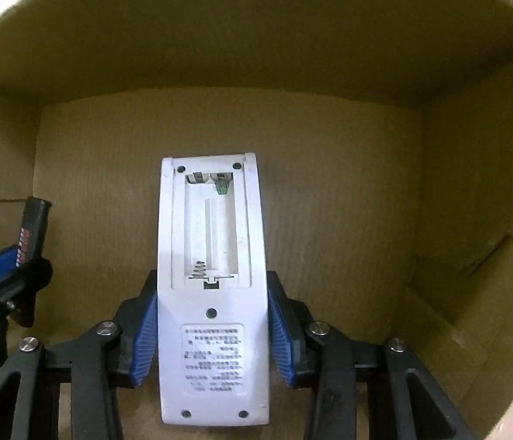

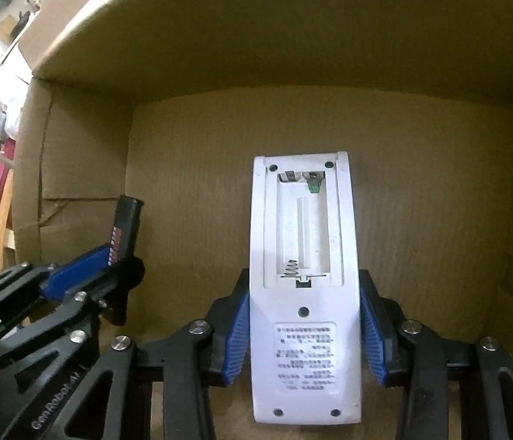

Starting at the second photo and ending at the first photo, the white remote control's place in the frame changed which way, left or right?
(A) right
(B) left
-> (B) left
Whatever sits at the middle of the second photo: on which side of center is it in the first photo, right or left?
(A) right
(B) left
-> (B) left
